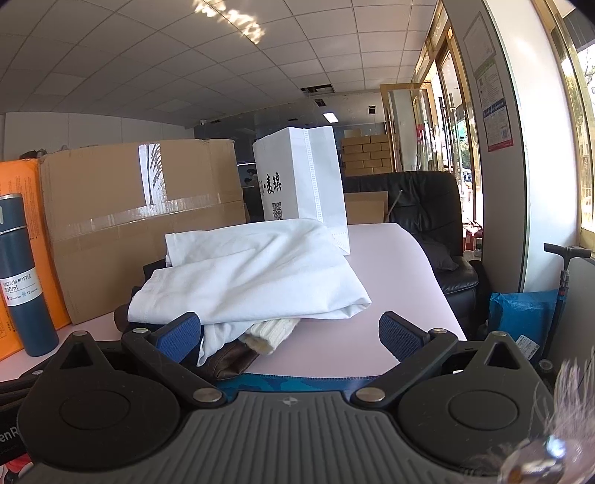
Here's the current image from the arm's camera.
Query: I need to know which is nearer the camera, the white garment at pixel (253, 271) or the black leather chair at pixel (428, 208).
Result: The white garment
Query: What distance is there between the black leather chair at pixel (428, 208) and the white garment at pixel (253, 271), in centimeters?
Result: 147.6cm
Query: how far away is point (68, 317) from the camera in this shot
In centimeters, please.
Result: 34.5cm
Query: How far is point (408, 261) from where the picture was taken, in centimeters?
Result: 47.3cm
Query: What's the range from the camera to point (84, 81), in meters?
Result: 2.286m
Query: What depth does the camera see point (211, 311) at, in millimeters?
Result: 225mm
